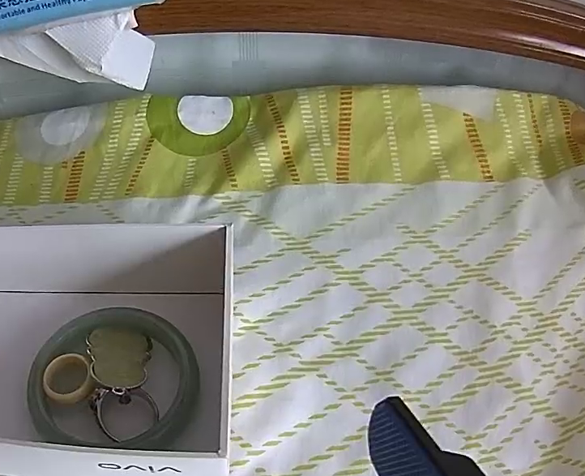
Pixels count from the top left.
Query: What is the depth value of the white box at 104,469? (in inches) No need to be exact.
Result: 5 inches
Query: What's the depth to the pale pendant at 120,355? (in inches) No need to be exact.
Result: 7 inches
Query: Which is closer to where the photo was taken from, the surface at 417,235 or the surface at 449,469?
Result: The surface at 449,469
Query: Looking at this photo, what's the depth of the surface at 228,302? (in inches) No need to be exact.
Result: 7 inches
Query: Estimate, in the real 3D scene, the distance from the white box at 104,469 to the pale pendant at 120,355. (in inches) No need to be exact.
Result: 2 inches
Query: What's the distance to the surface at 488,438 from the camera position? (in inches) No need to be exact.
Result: 7 inches
